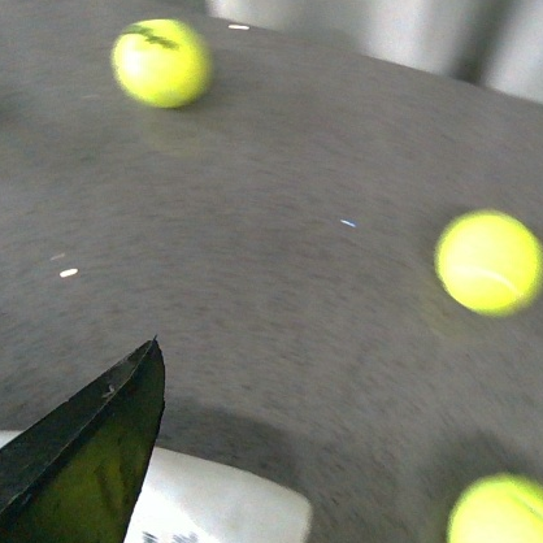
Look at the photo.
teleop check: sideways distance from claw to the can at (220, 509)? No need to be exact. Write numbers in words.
left by sixty millimetres
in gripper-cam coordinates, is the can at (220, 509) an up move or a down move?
down
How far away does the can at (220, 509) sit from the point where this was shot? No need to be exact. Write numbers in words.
two hundred forty-one millimetres
